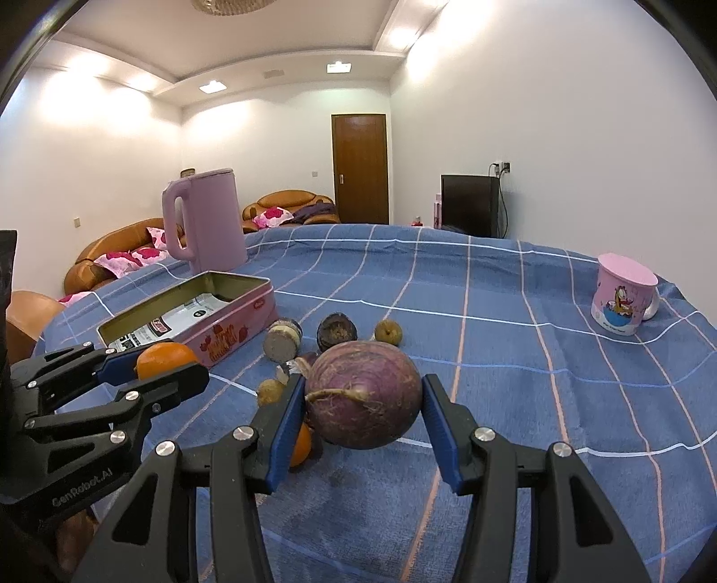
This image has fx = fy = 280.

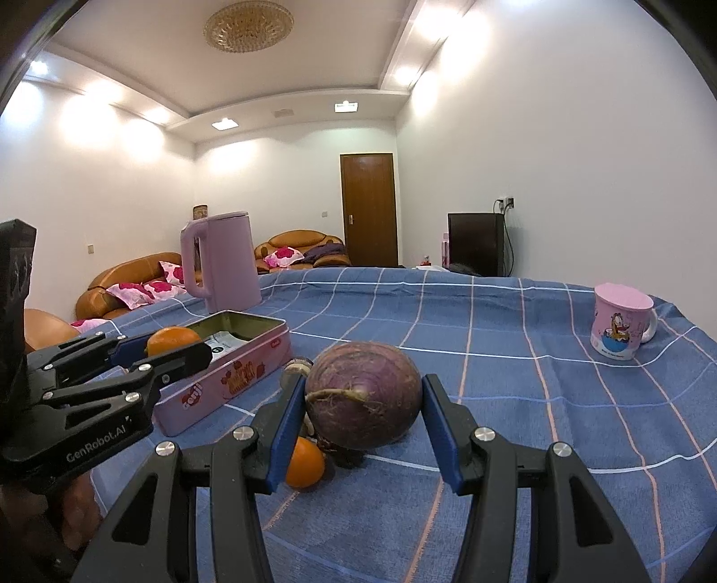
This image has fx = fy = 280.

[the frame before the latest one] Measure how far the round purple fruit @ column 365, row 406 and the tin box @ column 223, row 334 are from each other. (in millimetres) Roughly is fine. The Euclidean distance from the round purple fruit @ column 365, row 406 to the tin box @ column 223, row 334 measures 210mm.
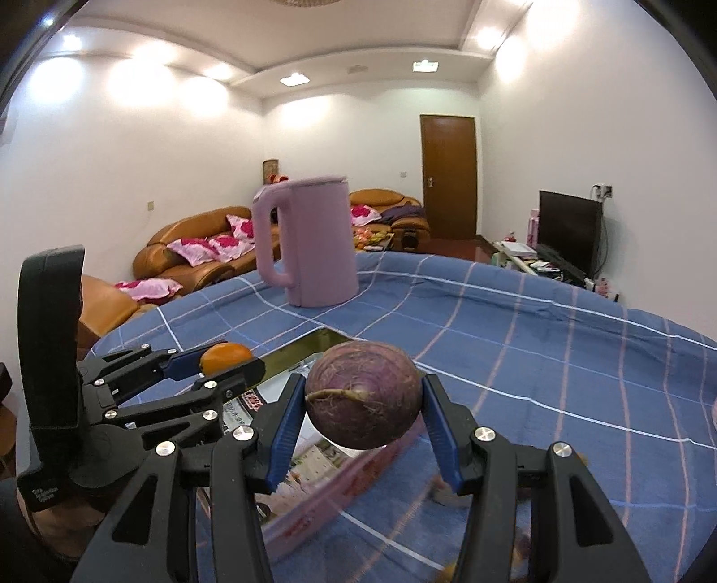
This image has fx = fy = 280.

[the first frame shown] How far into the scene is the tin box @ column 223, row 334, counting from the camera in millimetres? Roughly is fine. The z-distance from the camera to the tin box @ column 223, row 334 is 249mm.
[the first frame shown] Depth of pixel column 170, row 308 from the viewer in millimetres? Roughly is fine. The estimated depth of pixel column 170, row 308 from the camera is 321mm.
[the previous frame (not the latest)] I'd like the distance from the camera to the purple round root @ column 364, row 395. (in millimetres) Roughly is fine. The range from the camera to the purple round root @ column 364, row 395 is 92mm.
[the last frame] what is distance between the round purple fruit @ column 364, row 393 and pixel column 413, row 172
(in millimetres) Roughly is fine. The vector from the round purple fruit @ column 364, row 393 to pixel column 413, row 172 has a length of 4412mm.
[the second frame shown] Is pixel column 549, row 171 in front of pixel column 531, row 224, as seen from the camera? Yes
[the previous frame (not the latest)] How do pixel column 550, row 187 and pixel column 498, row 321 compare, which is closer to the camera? In the comparison between pixel column 550, row 187 and pixel column 498, row 321, the closer to the camera is pixel column 498, row 321.
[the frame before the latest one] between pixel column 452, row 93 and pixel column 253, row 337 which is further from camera From the camera's viewpoint, the farther of pixel column 452, row 93 and pixel column 253, row 337 is pixel column 452, row 93.
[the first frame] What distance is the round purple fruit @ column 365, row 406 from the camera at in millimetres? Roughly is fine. The camera sees the round purple fruit @ column 365, row 406 at a depth of 91mm.
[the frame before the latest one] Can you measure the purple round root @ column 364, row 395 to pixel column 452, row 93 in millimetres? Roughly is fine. Pixel column 452, row 93 lies at a distance from the purple round root @ column 364, row 395 of about 2762mm.
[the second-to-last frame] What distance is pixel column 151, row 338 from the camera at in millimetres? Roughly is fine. Looking through the camera, pixel column 151, row 338 is about 135mm away.
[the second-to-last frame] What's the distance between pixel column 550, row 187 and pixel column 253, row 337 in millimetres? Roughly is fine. From pixel column 550, row 187 to pixel column 253, row 337 it is 1495mm.
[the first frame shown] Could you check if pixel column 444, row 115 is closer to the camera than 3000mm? Yes
